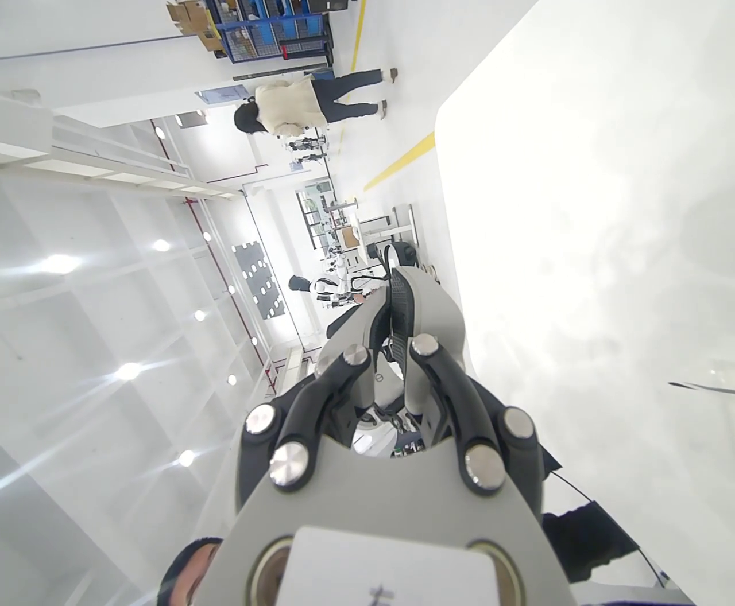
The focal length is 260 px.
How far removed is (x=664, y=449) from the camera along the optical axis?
0.784 ft

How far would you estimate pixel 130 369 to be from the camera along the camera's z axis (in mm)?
3633

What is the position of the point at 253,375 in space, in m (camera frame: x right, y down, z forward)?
(-3.292, 2.232, 6.168)

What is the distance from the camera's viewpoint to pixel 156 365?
13.094 ft

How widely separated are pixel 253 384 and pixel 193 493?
7.512ft

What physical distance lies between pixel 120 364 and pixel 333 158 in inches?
216.62

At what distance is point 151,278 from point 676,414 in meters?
6.04

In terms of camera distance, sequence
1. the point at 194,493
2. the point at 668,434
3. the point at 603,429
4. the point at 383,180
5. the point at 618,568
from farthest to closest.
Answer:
the point at 194,493 → the point at 383,180 → the point at 618,568 → the point at 603,429 → the point at 668,434

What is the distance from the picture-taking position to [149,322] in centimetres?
412.8

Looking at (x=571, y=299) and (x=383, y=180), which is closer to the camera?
(x=571, y=299)

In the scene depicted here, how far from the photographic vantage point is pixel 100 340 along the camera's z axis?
3.45m

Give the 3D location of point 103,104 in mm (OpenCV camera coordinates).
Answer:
(-4097, -2565, 3634)

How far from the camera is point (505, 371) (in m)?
0.48

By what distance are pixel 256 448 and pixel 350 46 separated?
13.996 ft

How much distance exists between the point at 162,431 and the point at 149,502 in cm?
85.2

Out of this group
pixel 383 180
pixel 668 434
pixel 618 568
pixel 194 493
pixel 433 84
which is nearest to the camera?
pixel 668 434

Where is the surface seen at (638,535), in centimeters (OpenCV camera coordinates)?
(28.2, 28.6, 28.8)

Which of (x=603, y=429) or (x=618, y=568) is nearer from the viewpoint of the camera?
(x=603, y=429)

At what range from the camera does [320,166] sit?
21.552 feet

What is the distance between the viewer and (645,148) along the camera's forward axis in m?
0.19

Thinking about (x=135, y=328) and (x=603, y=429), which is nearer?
(x=603, y=429)

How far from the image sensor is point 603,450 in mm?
308

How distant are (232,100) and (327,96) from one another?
3015mm
